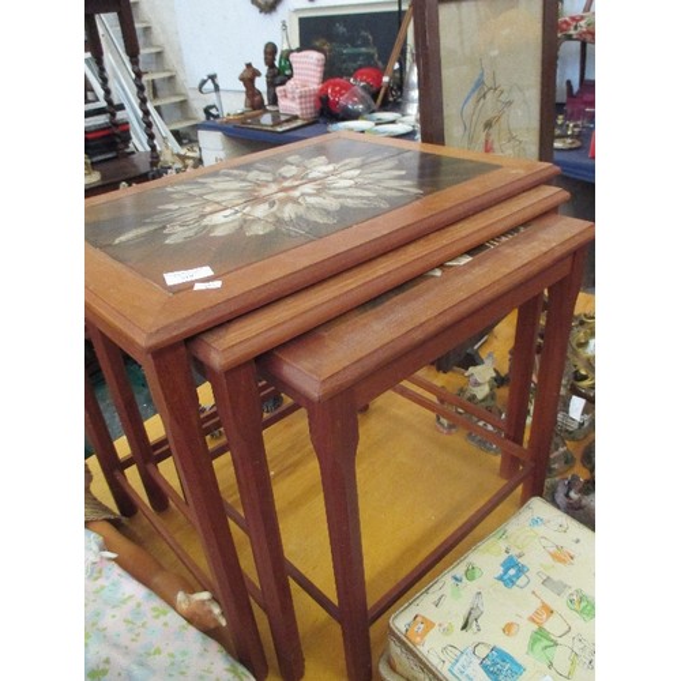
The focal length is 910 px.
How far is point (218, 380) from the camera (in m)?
2.014
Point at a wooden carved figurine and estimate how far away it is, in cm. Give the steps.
Location: (251, 87)
Opposite edges: (248, 61), (255, 109)
Span in the image = √((255 - 248)² + (109 - 61)²) = 49 px
Physical span ≈ 21.1 cm
Distance from the camera = focal length × physical span / span in the image = 910 × 21.1 / 49 = 391.9 cm
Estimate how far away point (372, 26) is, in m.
3.955
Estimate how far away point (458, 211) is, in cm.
221.6
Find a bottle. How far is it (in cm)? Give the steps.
Location: (285, 55)
Opposite edges: (285, 22), (286, 78)
Span in the image = √((286 - 285)² + (78 - 22)²) = 56 px
Physical span ≈ 24.9 cm
Distance from the camera = focal length × physical span / span in the image = 910 × 24.9 / 56 = 404.6 cm
